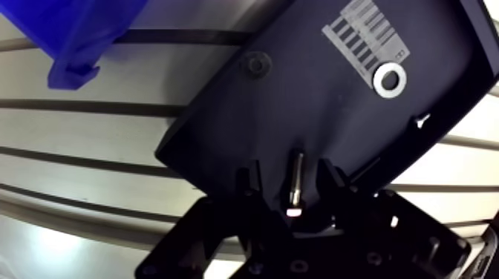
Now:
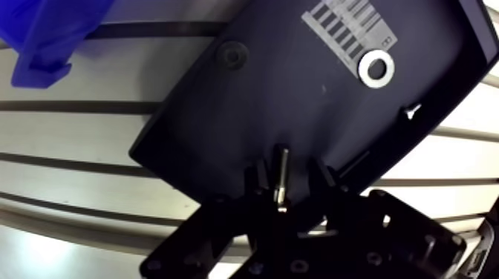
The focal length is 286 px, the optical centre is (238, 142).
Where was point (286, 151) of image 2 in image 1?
[301, 155]
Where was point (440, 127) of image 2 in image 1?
[448, 135]
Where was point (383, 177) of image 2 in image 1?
[392, 182]
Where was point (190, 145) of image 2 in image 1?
[212, 147]
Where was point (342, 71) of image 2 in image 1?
[358, 82]
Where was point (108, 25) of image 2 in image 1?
[135, 30]
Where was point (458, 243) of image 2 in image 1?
[463, 246]
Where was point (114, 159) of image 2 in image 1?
[138, 160]
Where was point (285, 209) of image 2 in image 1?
[300, 210]
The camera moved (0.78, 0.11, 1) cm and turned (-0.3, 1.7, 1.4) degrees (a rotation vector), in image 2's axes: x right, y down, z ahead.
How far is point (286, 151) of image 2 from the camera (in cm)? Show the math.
Match in image 1: (301, 155)
Lens distortion: small
Corrected for the turn = (301, 155) rotated by (0.3, -1.7, -1.4) degrees = (292, 152)
Shift in x = 292 - 286 = 6 px, too small to triangulate
Depth ≈ 17.3 cm
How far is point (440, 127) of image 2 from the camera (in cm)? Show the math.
Match in image 1: (448, 135)
Lens distortion: too large to triangulate
Depth ≈ 18.3 cm
